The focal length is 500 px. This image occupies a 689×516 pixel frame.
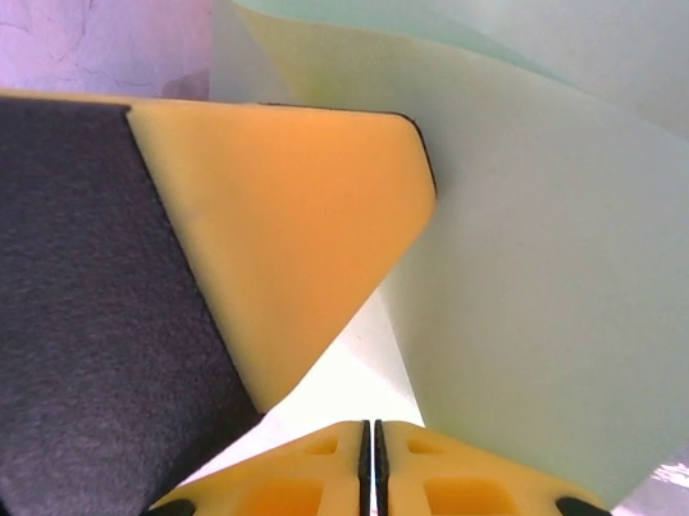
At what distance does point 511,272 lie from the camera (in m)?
0.077

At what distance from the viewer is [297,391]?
5.21 inches

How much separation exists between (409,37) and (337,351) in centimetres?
6.9

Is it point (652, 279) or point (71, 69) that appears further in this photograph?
point (71, 69)

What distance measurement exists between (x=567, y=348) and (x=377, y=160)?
4.2 cm

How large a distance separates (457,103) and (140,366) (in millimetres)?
53

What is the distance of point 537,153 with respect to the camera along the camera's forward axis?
0.066 metres

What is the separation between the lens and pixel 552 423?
0.085 m

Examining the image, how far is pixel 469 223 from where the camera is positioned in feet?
0.255

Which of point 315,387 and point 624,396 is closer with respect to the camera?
point 624,396

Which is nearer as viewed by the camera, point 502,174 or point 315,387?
point 502,174

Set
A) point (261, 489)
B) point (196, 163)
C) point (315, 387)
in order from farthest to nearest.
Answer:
1. point (315, 387)
2. point (261, 489)
3. point (196, 163)

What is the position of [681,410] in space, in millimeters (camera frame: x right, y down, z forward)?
(48, 22, 70)

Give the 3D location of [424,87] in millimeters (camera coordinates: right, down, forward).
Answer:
(12, -25, 72)

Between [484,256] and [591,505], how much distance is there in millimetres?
37

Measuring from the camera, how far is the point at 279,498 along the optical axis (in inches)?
2.80

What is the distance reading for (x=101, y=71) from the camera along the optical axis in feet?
0.402

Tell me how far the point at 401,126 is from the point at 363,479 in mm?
49

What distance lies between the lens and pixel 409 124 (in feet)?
0.239

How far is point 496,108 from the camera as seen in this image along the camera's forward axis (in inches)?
2.65

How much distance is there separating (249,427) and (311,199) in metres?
0.027

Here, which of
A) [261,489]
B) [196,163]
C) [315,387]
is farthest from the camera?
[315,387]

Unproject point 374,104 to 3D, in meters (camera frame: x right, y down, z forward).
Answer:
(0.005, -0.024, 0.079)
